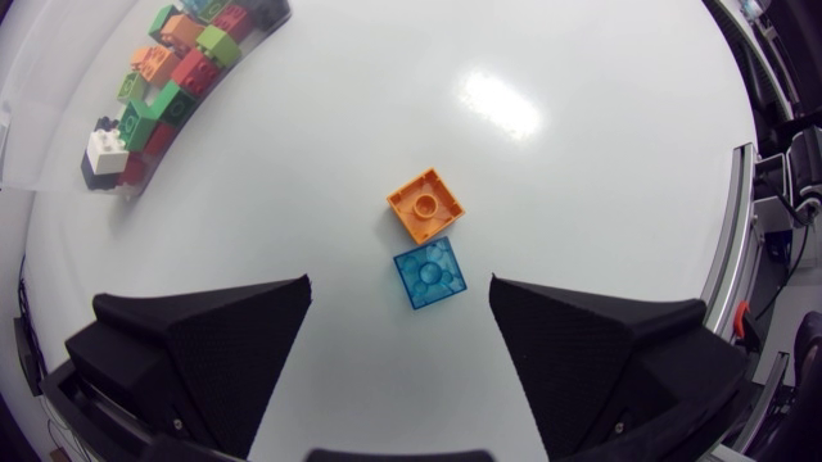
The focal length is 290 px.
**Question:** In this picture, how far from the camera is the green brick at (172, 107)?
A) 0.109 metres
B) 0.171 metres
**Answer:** B)

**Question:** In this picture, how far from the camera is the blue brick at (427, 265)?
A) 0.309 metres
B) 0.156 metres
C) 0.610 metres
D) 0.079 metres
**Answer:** B)

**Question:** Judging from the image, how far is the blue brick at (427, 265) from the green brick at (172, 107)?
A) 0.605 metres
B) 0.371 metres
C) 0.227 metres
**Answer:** C)

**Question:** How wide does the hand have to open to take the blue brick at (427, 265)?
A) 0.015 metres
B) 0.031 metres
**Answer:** B)

